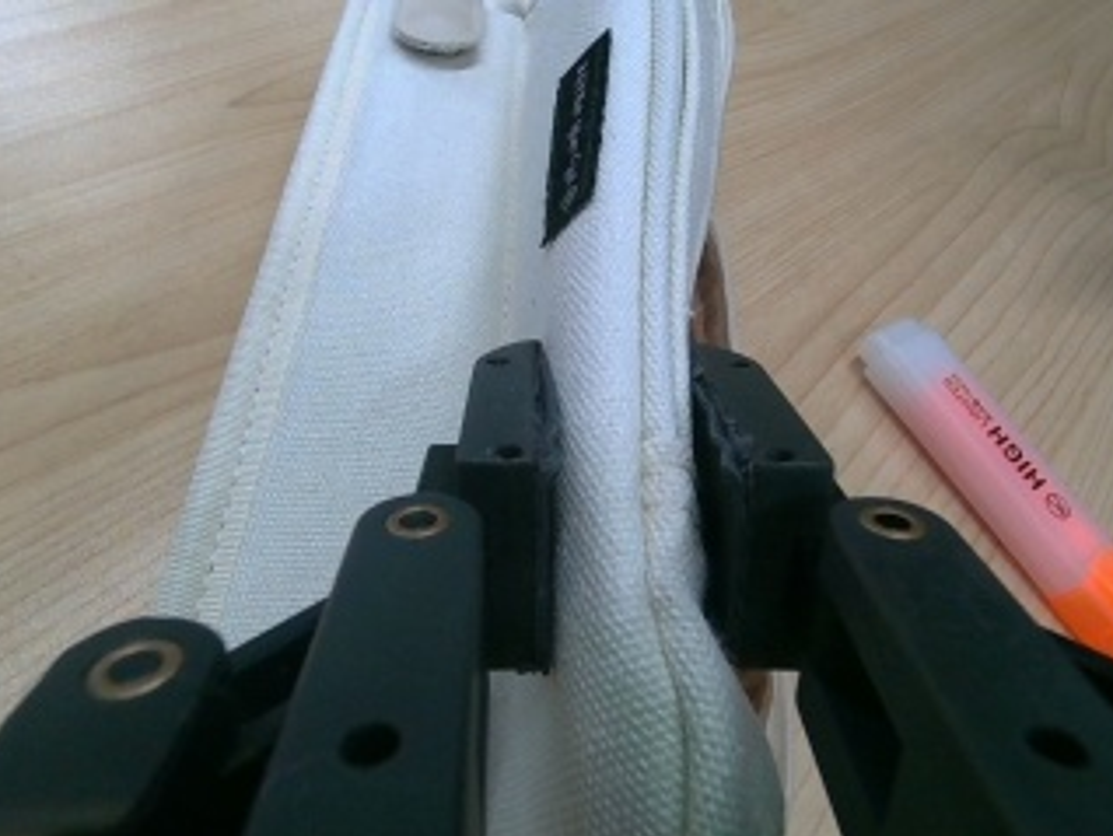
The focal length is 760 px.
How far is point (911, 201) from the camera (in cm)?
27.2
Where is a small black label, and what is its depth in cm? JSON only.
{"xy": [586, 78], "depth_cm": 13.9}
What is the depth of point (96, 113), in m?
0.195
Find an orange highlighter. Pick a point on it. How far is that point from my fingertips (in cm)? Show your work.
Where the fingertips would meet: pixel (631, 434), depth ≈ 11.2 cm
Orange highlighter: pixel (1107, 599), depth ≈ 18.6 cm
Ahead = object depth - fingertip depth = 18.6 - 11.2 = 7.4 cm
Right of the fingertips ≈ 12.4 cm
Down from the fingertips ≈ 4.2 cm
Total distance = sqrt(ahead^2 + right^2 + down^2) = sqrt(7.4^2 + 12.4^2 + 4.2^2) = 15.0 cm
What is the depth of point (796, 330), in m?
0.222
